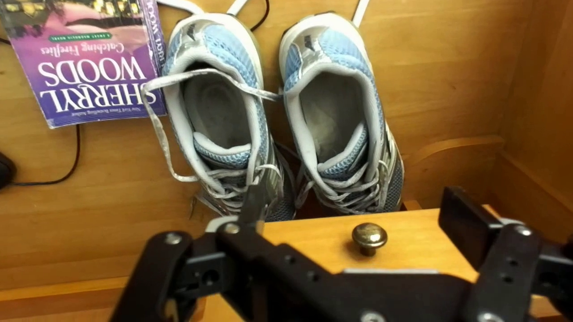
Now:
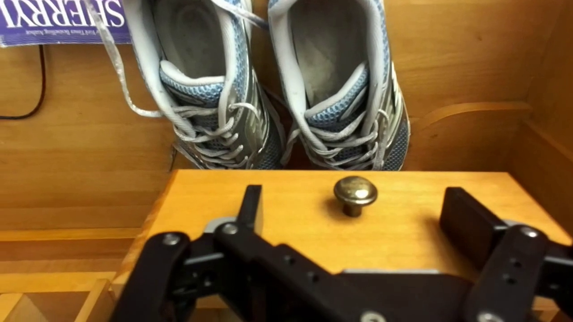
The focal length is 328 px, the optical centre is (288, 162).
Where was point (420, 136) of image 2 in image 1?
[413, 171]
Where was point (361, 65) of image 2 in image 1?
[361, 124]
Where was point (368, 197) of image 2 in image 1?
[380, 239]
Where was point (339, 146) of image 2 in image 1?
[347, 191]
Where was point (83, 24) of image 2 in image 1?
[120, 104]
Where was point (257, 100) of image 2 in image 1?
[274, 157]
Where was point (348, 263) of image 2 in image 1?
hidden
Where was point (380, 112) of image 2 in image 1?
[380, 162]
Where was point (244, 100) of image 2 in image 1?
[266, 160]
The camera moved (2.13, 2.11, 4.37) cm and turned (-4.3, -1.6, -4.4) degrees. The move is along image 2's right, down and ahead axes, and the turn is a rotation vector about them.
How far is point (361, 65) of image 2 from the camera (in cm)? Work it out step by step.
In image 1: (361, 124)
Lens distortion: small
Without the rotation = (361, 124) rotated by (4.3, 1.6, 4.4) degrees = (375, 105)
Parallax in y = 105 - 65 = 40 px
Pixels from centre = 105 - 162 = -57 px
Depth = (focal length × move down - pixels from centre × move ahead) / parallax = (328 × 2.11 - (-57) × 4.37) / 40 = (692.08 - (-249.09)) / 40 = 941.17 / 40 = 23.5 cm
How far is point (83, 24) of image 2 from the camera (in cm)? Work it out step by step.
In image 1: (120, 104)
Lens distortion: small
Without the rotation = (120, 104) rotated by (4.3, 1.6, 4.4) degrees = (134, 67)
Parallax in x = 134 - 83 = 51 px
Pixels from centre = 134 - 288 = -154 px
Depth = (focal length × move right - pixels from centre × move ahead) / parallax = (328 × 2.13 - (-154) × 4.37) / 51 = (698.64 - (-672.98)) / 51 = 1371.62 / 51 = 26.9 cm
